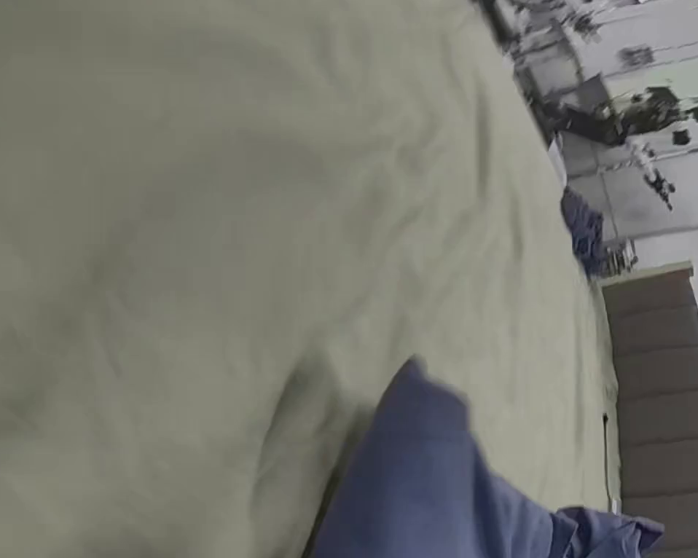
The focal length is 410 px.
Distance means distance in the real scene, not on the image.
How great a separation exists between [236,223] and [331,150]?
76 millimetres

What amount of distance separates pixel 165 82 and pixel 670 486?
1326mm

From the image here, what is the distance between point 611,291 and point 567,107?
5.821 ft

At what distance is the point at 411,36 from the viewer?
34.7 centimetres

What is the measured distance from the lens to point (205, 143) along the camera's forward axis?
139 millimetres

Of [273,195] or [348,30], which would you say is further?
[348,30]

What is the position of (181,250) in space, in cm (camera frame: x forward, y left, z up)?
(12.1, 5.0, 1.0)

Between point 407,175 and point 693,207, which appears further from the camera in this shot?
point 693,207

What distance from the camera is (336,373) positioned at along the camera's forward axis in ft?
0.510

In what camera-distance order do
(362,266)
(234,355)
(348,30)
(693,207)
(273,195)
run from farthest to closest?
1. (693,207)
2. (348,30)
3. (362,266)
4. (273,195)
5. (234,355)

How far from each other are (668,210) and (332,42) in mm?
3341

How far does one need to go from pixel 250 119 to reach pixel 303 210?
0.144 feet

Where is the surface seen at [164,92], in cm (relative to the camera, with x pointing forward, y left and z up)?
(13.0, 6.5, 6.7)

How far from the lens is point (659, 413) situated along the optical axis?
95.3 cm

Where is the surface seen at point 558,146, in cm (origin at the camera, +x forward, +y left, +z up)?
(268.0, -143.2, 103.2)

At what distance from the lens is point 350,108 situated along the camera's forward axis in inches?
8.73

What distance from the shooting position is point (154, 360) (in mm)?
103

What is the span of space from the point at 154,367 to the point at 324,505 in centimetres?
7.6

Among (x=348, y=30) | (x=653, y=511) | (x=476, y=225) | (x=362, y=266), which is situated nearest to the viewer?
(x=362, y=266)

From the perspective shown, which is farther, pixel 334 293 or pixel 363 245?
pixel 363 245

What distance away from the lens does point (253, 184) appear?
15.1 centimetres

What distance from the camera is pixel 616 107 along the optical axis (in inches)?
96.83

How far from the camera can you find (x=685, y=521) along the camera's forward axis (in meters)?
0.719
